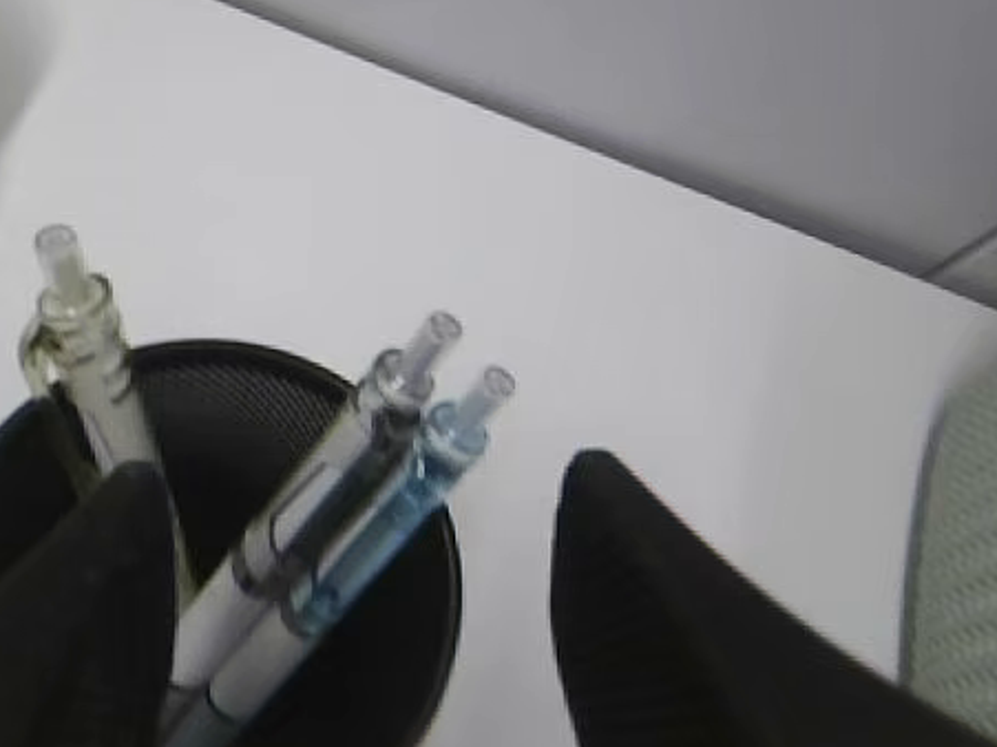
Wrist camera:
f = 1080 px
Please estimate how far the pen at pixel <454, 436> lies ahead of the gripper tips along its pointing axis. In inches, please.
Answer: 1.8 inches
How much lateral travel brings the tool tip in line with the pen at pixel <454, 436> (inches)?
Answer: Right by 0.5 inches
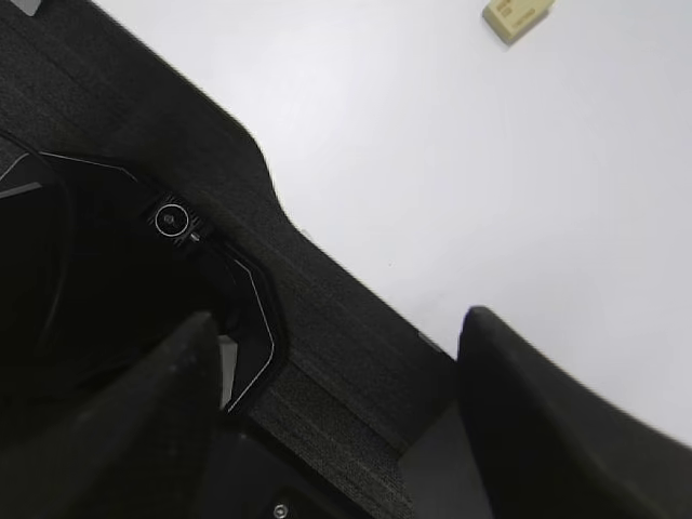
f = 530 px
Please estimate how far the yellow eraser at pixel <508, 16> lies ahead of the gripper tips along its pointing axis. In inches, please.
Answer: 7.7 inches
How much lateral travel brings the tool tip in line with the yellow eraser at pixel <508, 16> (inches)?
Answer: Right by 3.5 inches
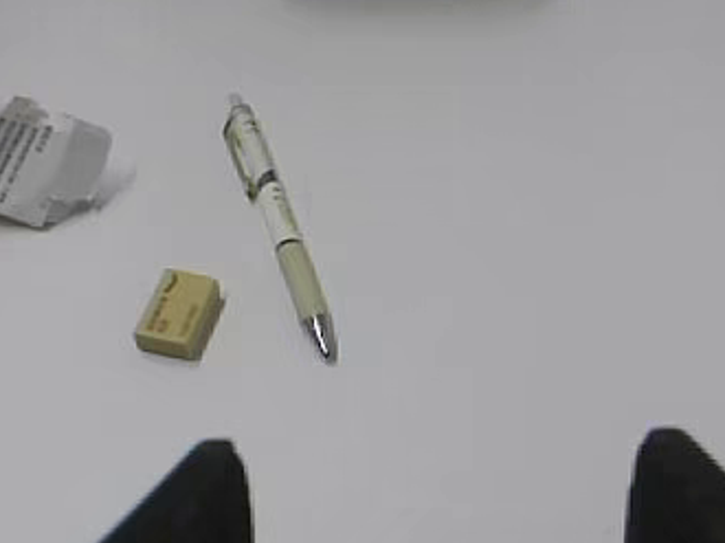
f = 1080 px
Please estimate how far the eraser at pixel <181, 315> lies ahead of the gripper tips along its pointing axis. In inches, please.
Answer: 10.4 inches
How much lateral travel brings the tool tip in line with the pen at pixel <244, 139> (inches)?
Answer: Left by 3.1 inches
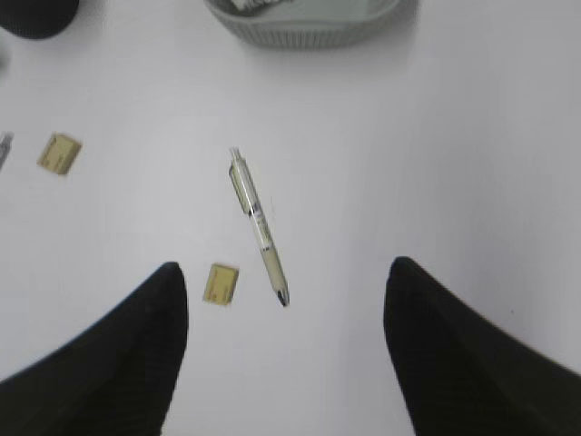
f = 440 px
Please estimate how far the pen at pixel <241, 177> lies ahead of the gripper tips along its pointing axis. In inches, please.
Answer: 10.1 inches
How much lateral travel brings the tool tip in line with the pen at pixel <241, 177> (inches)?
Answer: Left by 1.4 inches
